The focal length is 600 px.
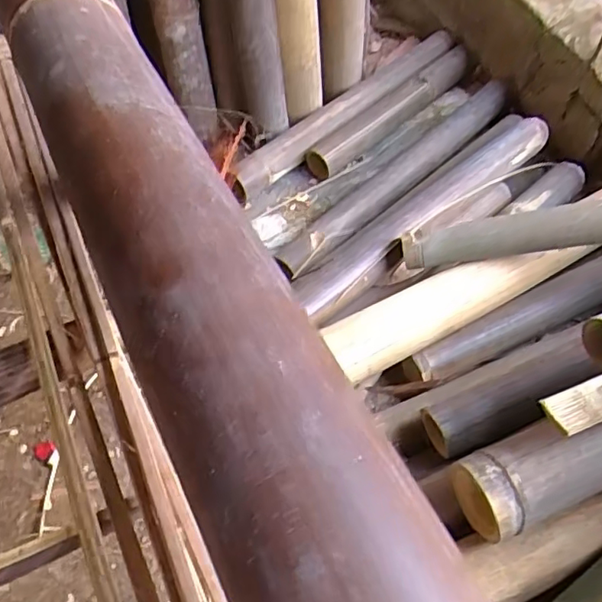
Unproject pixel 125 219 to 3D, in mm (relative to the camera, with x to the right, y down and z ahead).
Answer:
(-69, -32, 238)

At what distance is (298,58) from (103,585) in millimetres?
915

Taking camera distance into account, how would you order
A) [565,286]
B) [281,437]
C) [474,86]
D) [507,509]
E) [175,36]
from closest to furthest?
[281,437] → [507,509] → [565,286] → [175,36] → [474,86]

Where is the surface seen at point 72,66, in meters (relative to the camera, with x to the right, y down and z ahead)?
(-0.109, -0.112, 0.287)

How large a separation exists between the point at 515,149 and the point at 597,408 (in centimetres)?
52.4

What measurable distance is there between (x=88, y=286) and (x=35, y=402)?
41.9 centimetres

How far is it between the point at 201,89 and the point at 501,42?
0.588 metres

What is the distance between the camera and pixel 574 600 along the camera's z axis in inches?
22.29

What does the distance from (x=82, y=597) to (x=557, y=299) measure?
2.370 ft

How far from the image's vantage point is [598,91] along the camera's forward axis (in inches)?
37.73

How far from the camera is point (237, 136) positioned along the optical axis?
1083 millimetres

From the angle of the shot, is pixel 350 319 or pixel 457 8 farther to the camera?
pixel 457 8

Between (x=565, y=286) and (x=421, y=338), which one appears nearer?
(x=421, y=338)

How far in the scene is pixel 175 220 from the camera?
0.230 meters

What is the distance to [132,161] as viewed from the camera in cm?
24.9

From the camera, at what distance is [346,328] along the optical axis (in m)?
0.742

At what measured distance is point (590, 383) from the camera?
0.588 meters

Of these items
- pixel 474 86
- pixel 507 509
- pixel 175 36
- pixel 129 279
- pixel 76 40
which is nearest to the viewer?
pixel 129 279

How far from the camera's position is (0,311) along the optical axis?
0.929 meters

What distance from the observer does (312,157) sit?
1.071 metres

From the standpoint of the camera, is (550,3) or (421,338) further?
(550,3)

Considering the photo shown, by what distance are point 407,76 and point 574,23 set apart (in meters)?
0.307

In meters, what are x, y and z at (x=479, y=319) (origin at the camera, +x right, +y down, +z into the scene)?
(0.243, 0.025, 0.826)
